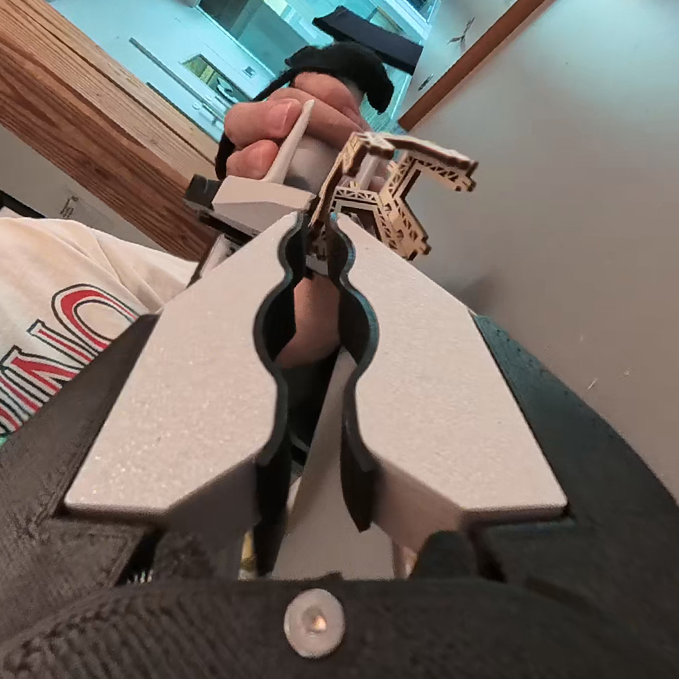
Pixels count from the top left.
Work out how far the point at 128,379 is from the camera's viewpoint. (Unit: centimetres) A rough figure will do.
8 cm
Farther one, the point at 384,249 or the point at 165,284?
The point at 165,284
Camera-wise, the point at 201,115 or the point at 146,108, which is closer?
The point at 146,108
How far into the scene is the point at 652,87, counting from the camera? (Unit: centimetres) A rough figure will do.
31 cm
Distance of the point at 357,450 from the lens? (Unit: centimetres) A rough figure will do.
7 cm
